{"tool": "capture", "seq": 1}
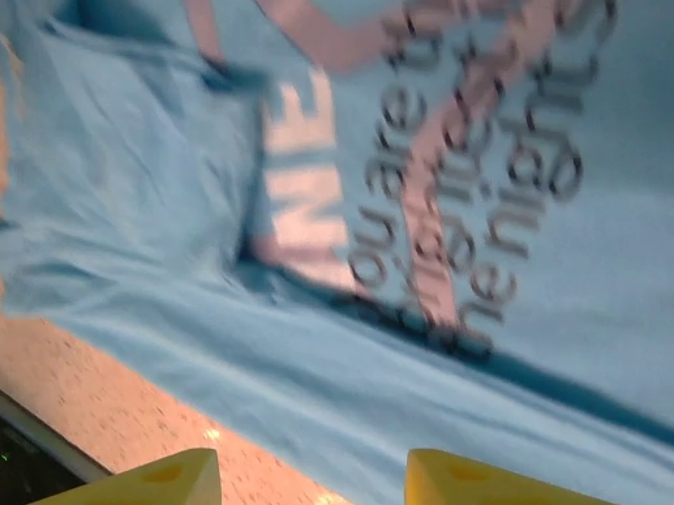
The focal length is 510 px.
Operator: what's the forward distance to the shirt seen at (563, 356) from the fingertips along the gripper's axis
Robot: Estimated 2.5 inches.
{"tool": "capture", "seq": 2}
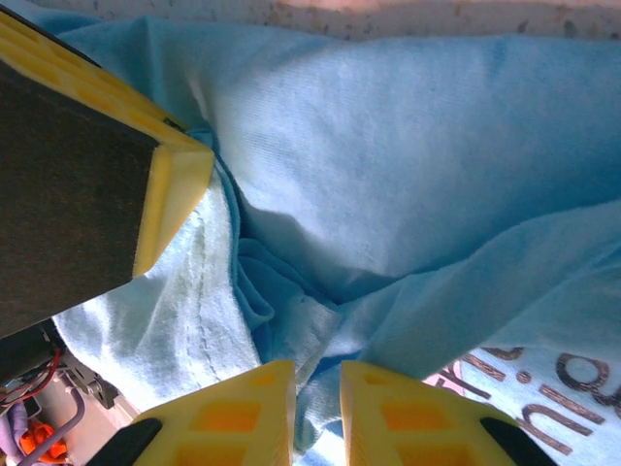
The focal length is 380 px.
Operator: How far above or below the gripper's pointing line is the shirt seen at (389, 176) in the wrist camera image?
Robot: That's 1.8 inches up, gripper frame.
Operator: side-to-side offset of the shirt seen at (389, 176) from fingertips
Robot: For the shirt seen at (389, 176): 0.6 inches right.
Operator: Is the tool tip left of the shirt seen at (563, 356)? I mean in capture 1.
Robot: Yes
